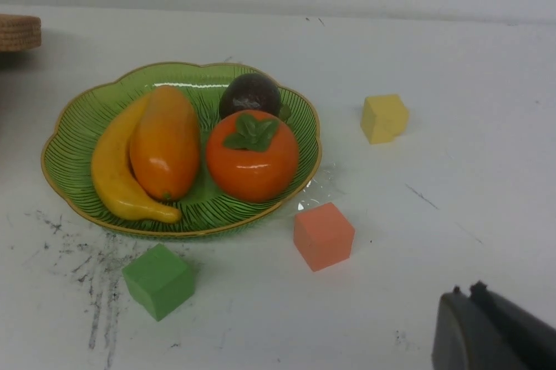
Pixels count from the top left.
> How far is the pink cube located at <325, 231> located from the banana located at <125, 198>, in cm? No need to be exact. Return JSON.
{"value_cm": 17}
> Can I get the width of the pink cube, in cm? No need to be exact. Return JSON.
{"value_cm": 5}
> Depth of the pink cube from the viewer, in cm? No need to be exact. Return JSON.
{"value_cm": 40}
